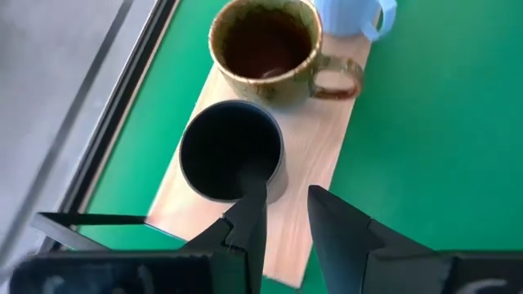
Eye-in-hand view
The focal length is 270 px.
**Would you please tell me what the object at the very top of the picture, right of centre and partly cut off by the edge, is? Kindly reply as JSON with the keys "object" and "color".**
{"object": "mug", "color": "light blue"}

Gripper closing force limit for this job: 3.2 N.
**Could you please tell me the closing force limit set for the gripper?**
3.2 N

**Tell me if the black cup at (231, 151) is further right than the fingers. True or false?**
false

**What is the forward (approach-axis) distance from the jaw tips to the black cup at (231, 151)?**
16.1 cm

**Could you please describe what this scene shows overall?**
Three drinking vessels stand on a pale wooden board on a green surface: a dark cup, a speckled brownish-green mug holding dark liquid, and a light blue one that is partly out of view. Dark gripper fingers reach in from the bottom of the picture, and a grey, metallic-looking area with a black edge is on the left.

